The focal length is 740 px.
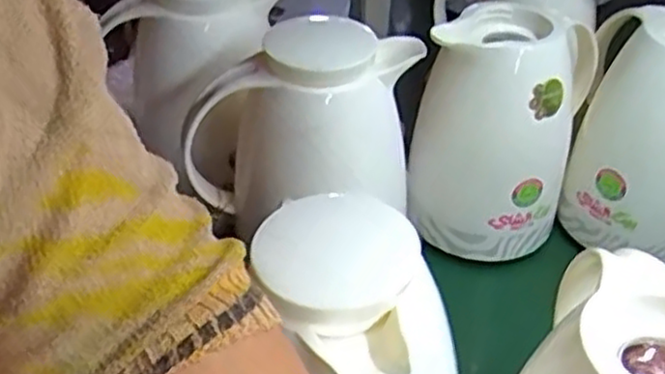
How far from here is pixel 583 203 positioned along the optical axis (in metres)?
0.744

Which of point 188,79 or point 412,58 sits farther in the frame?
point 188,79

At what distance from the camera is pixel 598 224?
741 millimetres

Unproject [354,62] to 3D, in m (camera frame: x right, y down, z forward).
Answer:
(0.017, -0.097, 0.575)

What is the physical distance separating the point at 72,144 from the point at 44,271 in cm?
4.1

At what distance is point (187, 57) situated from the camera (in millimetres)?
688

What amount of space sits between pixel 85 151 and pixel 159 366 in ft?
0.253

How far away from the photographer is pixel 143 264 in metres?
0.263

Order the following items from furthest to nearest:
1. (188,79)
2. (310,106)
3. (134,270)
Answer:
(188,79)
(310,106)
(134,270)

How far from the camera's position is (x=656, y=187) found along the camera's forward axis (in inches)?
40.90

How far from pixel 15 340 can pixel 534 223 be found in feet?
1.825

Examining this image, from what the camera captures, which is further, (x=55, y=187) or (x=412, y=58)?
(x=412, y=58)

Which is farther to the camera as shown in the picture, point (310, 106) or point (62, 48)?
point (310, 106)

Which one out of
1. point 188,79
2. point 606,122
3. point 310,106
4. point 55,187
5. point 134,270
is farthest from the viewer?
point 606,122

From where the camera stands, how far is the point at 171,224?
0.919 feet

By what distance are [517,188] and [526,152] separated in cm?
3.7

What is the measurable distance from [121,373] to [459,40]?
0.478 meters

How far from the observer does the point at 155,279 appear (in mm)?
265

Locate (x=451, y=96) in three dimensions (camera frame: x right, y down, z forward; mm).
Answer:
(110, -84, 684)

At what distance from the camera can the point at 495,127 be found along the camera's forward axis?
68.4cm

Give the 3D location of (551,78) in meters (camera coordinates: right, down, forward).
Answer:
(0.190, -0.094, 0.638)

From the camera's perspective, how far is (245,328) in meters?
0.274

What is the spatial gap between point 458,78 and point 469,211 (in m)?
0.135
